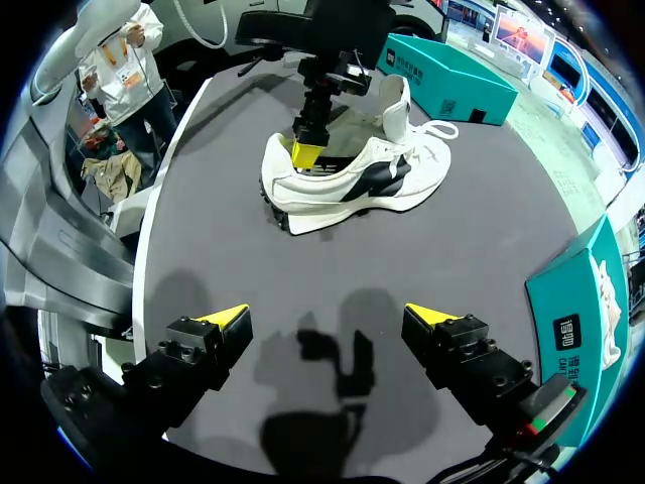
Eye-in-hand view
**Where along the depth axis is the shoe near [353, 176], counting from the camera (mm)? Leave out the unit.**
220

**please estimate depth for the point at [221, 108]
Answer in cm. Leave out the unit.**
47.0

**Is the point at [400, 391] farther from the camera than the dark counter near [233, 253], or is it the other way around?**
dark counter near [233, 253]

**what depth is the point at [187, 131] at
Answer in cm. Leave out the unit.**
43.6

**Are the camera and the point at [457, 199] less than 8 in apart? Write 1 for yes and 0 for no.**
0

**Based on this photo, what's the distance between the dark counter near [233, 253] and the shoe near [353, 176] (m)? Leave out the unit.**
0.188

